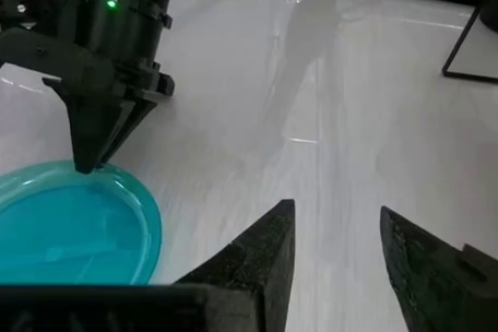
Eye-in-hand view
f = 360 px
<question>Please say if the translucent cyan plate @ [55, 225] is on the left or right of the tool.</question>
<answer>left</answer>
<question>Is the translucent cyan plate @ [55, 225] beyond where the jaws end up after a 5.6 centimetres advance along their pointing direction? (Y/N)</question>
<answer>Y</answer>
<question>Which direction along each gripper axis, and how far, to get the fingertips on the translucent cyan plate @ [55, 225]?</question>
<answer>left: 19.9 centimetres, down: 9.2 centimetres, forward: 13.7 centimetres</answer>
